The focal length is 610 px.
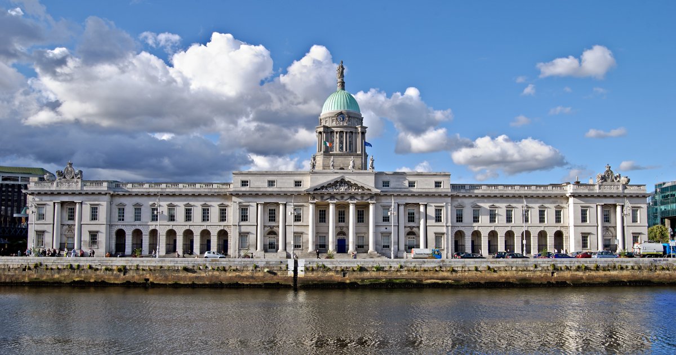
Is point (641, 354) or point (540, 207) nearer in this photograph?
point (641, 354)

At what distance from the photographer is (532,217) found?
75562mm

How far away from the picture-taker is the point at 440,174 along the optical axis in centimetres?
7481

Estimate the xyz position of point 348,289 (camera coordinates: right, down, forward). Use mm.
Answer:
(951, 9730, 52812)

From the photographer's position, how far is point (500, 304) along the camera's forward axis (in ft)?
148

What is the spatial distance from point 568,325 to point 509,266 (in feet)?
56.4

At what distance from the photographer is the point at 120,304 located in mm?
45000

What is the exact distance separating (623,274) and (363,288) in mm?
24505

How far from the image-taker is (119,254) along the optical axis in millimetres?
72312

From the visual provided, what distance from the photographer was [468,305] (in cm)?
4475

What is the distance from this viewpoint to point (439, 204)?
74.3 metres

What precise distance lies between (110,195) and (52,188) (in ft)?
21.9

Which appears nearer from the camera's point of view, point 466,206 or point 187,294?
point 187,294

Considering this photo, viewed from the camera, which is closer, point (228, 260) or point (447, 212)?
point (228, 260)

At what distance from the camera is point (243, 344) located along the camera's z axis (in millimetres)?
33188

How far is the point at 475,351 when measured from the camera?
31984 millimetres

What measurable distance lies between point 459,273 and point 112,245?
42865mm

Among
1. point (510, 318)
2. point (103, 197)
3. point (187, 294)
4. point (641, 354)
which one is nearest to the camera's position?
point (641, 354)

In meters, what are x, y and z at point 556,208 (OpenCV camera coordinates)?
(27.18, 3.88, 75.75)

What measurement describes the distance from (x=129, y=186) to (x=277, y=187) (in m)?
18.4

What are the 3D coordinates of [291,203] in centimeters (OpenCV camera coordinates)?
(-560, 315, 7344)

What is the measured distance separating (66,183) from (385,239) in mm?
39126

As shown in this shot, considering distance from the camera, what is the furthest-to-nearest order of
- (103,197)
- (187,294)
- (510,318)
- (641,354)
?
(103,197), (187,294), (510,318), (641,354)
